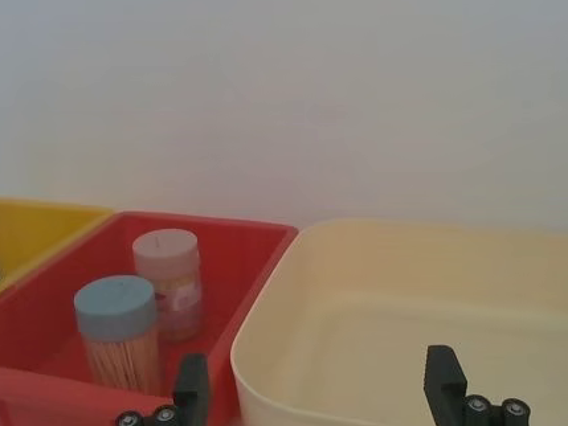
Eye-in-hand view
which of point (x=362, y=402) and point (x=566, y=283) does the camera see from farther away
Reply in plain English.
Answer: Point (x=566, y=283) is the more distant one.
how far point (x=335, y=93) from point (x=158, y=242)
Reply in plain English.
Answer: It's about 20.2 cm.
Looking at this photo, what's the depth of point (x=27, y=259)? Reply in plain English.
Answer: The camera is 54.2 cm from point (x=27, y=259).
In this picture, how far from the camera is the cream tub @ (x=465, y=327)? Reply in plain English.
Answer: It's about 42.3 cm away.
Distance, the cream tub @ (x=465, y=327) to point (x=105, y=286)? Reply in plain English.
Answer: About 28.4 cm, straight-line.
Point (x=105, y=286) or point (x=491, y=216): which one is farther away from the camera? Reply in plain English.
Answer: Point (x=491, y=216), I'd say.
